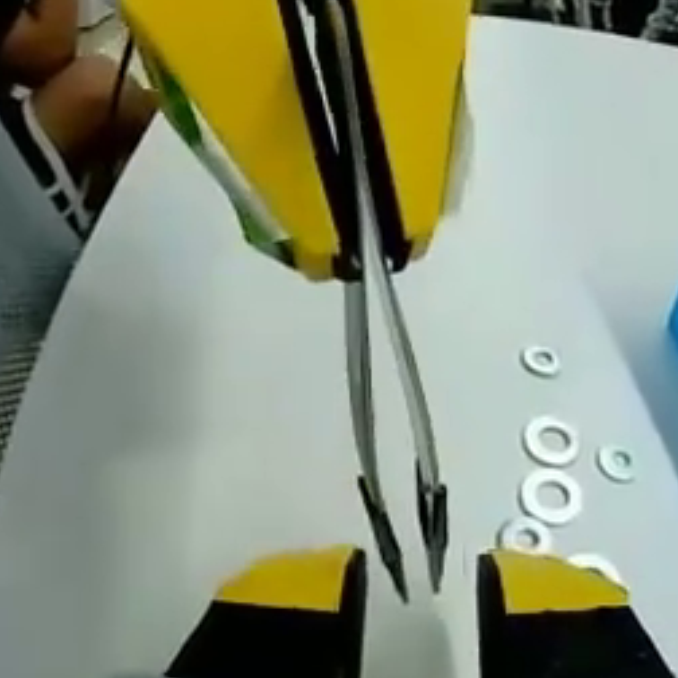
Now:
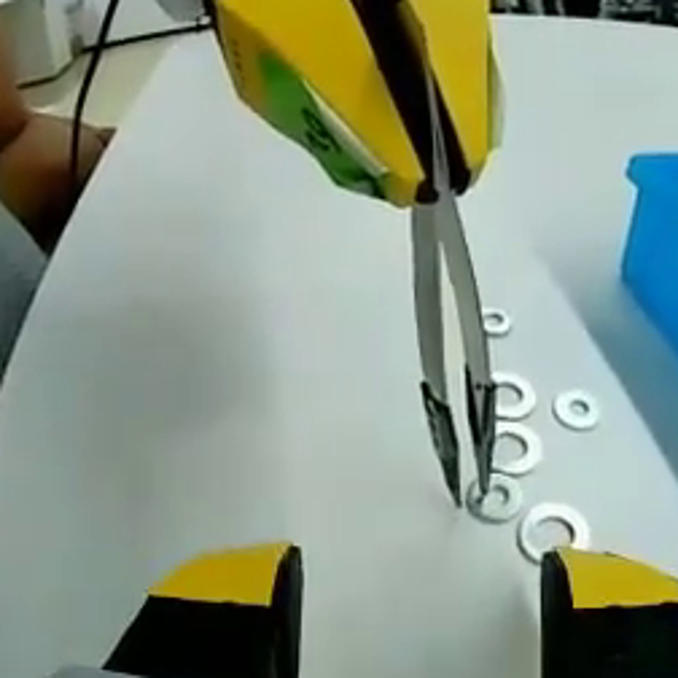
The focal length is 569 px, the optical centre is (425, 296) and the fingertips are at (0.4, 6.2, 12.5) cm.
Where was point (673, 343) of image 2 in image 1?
out of view
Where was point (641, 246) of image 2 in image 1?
out of view
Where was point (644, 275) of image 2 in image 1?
out of view
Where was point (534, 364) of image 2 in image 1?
[581, 410]
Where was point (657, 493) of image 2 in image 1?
out of view
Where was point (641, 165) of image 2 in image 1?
out of view
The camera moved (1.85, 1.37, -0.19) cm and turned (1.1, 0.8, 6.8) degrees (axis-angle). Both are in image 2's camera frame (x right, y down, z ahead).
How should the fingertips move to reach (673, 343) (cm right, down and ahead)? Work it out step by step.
In image 1: out of view, so can't triangulate
Estimated depth ≈ 19.7 cm
Right of the camera ≈ 9.2 cm
Down from the camera ≈ 1.7 cm
Offset = (right, down, depth) - fingertips = (9.2, 1.7, 19.7) - (0.4, 6.2, 12.5) = (8.8, -4.5, 7.2) cm
Between the fingers? no
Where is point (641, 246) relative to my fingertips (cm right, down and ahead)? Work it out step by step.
In image 1: out of view, so can't triangulate
Estimated depth ≈ 20.9 cm
Right of the camera ≈ 8.4 cm
Down from the camera ≈ -1.9 cm
Offset = (right, down, depth) - fingertips = (8.4, -1.9, 20.9) - (0.4, 6.2, 12.5) = (8.0, -8.1, 8.4) cm
Between the fingers? no
